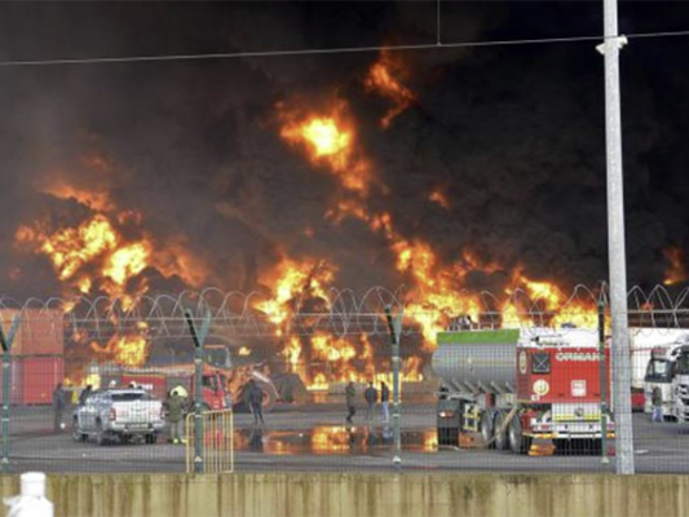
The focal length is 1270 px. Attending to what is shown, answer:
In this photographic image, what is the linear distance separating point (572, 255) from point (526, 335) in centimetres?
4996

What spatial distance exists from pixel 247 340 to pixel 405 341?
8.74 metres

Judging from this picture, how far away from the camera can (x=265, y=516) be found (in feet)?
50.0

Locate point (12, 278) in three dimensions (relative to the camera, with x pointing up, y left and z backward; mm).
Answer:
(-1231, 20414, -78146)

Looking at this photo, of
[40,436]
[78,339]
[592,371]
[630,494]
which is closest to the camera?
[630,494]

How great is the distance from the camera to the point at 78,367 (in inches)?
2119

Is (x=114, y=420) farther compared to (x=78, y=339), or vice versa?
(x=78, y=339)

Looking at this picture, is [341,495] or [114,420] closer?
[341,495]

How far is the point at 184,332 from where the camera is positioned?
74010 millimetres

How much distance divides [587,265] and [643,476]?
64.5 m

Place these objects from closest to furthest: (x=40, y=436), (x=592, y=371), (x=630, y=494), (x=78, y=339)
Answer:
1. (x=630, y=494)
2. (x=592, y=371)
3. (x=40, y=436)
4. (x=78, y=339)

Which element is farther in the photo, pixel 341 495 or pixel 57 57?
pixel 57 57

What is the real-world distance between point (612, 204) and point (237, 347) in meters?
51.1

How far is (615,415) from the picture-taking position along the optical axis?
16.2 meters

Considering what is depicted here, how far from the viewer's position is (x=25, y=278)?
78.6m

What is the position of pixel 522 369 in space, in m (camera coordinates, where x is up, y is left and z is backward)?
(-2.50, -4.04, -28.79)

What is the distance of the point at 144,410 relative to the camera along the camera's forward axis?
3216 cm

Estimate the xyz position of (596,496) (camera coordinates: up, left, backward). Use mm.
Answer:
(-2812, -2972, -14989)

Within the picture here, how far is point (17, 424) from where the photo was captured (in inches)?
1615

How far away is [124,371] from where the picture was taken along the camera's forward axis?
4570 cm

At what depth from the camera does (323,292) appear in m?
78.9

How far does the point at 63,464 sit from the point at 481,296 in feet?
176

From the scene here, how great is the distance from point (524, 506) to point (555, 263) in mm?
63948
